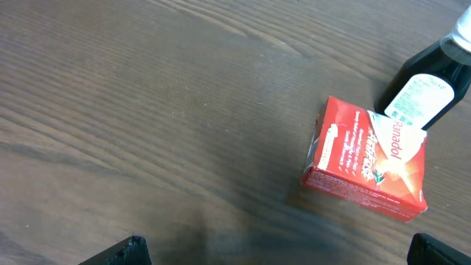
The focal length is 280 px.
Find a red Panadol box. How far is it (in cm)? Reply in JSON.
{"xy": [365, 165], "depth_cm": 19.4}
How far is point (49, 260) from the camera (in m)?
0.160
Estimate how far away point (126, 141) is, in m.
0.205
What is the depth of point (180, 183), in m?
0.197
